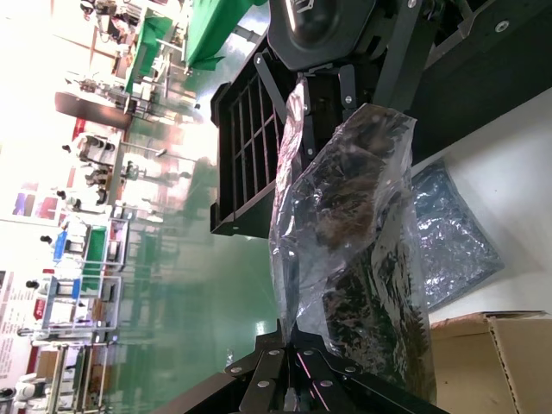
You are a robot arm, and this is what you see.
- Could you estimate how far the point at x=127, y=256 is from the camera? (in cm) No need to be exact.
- Close to 661 centimetres.
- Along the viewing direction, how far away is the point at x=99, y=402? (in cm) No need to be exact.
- Estimated at 540 centimetres.
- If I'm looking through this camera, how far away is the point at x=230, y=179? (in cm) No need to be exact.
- Roughly 68 centimetres from the viewpoint.
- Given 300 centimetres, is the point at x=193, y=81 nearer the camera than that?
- no
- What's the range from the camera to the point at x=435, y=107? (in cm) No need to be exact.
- Its depth is about 37 centimetres.
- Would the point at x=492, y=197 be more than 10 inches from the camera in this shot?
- yes
